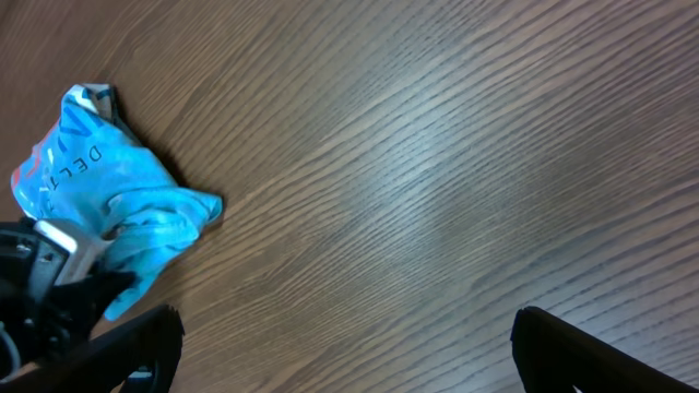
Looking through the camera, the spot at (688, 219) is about 22.9 cm away.
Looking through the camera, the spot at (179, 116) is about 36.2 cm away.
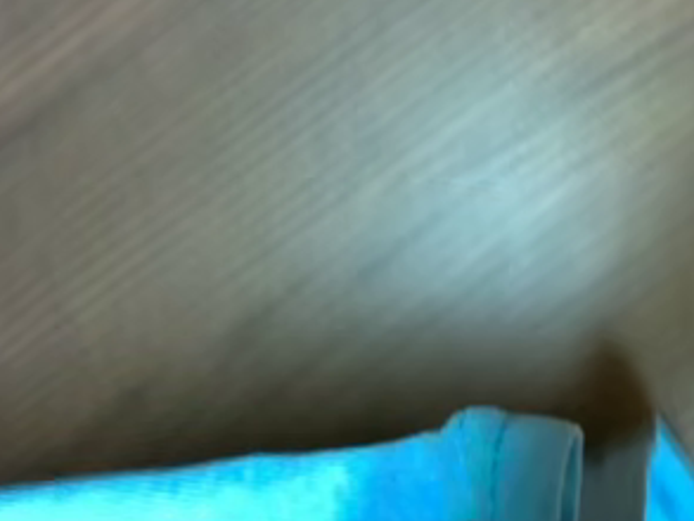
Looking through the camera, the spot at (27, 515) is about 25.4 cm away.
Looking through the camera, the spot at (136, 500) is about 24.2 cm away.
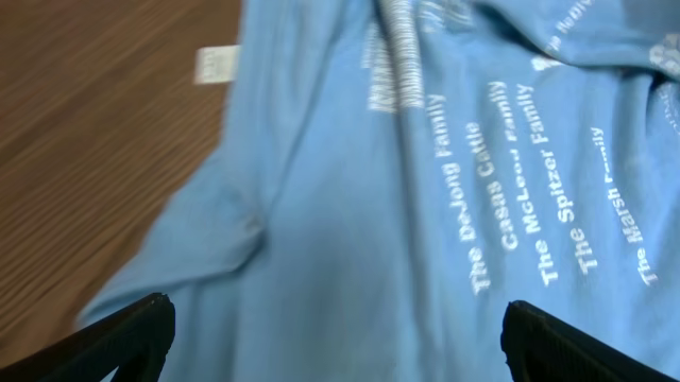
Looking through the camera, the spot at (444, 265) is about 17.6 cm away.
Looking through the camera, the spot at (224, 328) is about 16.9 cm away.
